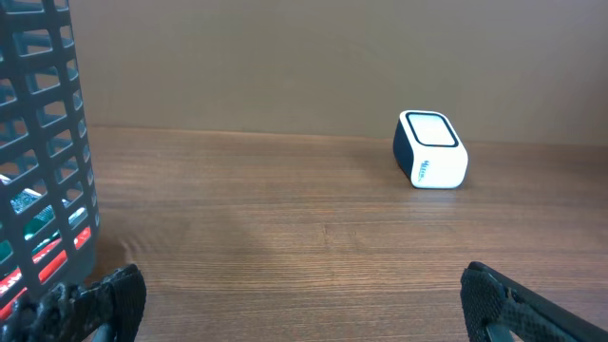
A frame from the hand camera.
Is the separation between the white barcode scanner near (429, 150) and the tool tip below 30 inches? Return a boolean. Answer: True
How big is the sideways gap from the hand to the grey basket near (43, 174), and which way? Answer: Left 7.0 inches
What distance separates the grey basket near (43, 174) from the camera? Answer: Approx. 8.2 inches
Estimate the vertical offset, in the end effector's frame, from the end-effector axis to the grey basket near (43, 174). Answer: Down 0.8 inches
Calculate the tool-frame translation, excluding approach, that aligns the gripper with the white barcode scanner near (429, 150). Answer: Right 7.3 inches, down 4.0 inches
